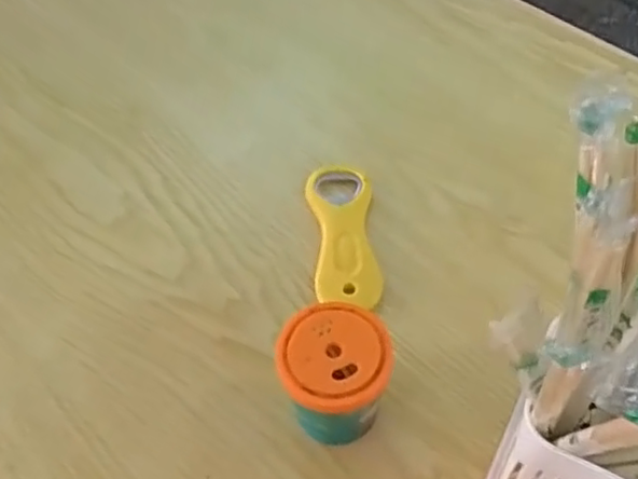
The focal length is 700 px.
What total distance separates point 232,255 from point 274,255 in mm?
29

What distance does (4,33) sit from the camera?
2.185 ft

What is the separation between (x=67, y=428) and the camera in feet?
1.364

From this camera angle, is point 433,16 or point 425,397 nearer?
point 425,397

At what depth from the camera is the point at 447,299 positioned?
452mm

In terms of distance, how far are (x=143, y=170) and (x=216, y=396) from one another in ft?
0.648

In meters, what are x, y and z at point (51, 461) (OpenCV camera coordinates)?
(-0.151, 0.125, 0.404)

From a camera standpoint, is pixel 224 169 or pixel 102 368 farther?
pixel 224 169

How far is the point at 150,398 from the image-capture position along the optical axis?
0.425 m

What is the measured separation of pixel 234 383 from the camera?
16.82 inches

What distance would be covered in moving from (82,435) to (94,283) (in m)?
0.106

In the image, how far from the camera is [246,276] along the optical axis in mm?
473

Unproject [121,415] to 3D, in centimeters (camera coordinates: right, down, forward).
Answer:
(-11.7, 10.4, 41.9)

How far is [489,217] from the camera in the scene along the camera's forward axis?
0.490 metres

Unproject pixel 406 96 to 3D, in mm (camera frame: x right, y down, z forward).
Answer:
(72, -117, 573)

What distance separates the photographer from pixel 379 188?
20.31 inches

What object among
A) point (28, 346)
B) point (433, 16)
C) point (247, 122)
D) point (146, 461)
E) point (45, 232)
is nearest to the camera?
point (146, 461)

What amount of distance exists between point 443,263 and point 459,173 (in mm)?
85

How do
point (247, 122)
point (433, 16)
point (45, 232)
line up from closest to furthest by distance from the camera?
point (45, 232)
point (247, 122)
point (433, 16)

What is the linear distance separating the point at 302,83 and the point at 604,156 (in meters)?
0.364

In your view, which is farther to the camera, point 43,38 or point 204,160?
point 43,38

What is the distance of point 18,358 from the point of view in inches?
17.46

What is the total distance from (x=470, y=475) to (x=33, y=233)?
337 millimetres
